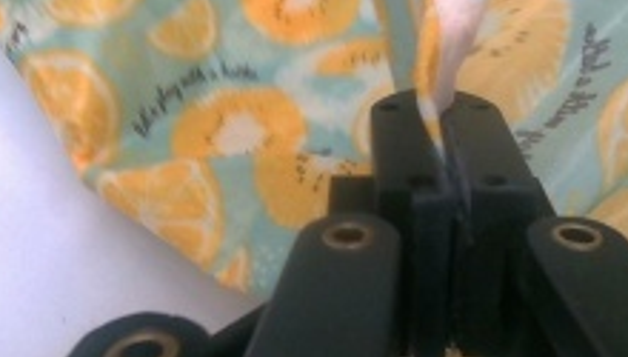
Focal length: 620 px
Q: Which one is closer up, pixel 369,189 or pixel 9,181?
(a) pixel 369,189 (b) pixel 9,181
A: (a) pixel 369,189
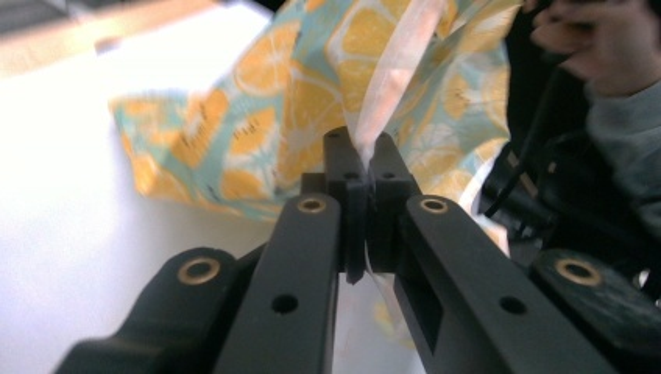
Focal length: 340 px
Q: Which one is closer up, pixel 17,176 or pixel 282,298?
(a) pixel 282,298 (b) pixel 17,176
A: (a) pixel 282,298
